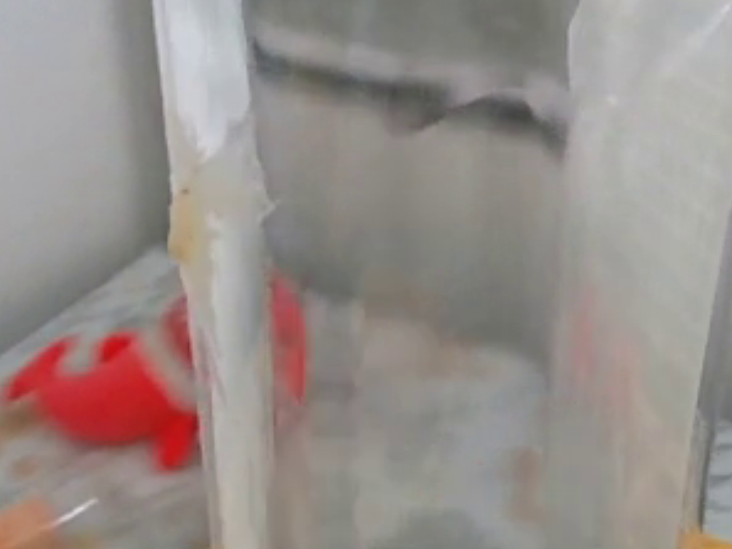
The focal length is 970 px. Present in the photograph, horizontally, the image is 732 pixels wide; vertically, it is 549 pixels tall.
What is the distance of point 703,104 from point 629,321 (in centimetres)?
1.7

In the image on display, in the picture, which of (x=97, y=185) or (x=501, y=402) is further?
(x=97, y=185)

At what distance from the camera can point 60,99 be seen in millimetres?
905

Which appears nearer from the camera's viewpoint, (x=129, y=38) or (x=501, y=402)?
(x=501, y=402)

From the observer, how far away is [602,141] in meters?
0.072

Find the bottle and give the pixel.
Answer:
(469, 254)

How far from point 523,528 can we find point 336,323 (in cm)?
2.2

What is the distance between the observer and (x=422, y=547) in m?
0.081

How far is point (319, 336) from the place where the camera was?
8.1 cm

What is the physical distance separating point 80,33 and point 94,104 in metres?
0.073

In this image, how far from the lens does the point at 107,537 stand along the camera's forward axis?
677 millimetres

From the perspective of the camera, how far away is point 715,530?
681 mm

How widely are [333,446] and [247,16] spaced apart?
0.117 feet

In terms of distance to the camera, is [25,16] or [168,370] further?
[25,16]

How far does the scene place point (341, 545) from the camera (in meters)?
0.083

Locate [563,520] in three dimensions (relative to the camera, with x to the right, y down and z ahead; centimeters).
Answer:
(1.6, 2.0, 7.8)

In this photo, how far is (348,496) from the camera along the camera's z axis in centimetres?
8.2

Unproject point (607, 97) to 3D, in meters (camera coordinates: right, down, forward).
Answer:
(0.018, -0.013, 0.071)
